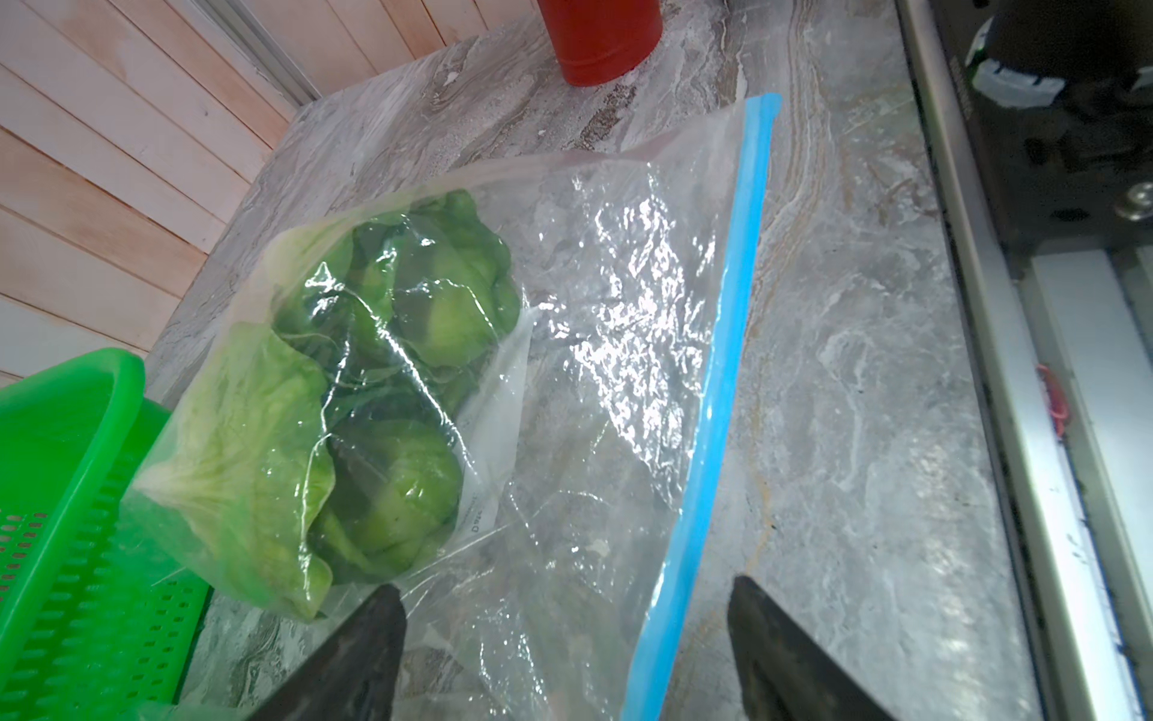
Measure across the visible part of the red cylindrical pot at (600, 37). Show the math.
Physical span ≈ 8.5 cm
Opposite edges: (552, 43), (657, 43)
Span in pixels = 657 − 552 = 105 px
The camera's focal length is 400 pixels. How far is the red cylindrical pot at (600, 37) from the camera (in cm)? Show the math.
Distance from the camera = focal length × physical span / span in pixels = 400 × 8.5 / 105 = 32.4 cm
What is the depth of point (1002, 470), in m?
0.15
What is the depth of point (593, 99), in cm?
32.9
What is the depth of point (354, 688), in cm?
7.4
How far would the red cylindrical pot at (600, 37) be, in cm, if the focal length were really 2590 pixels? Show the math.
Distance from the camera = focal length × physical span / span in pixels = 2590 × 8.5 / 105 = 209.7 cm
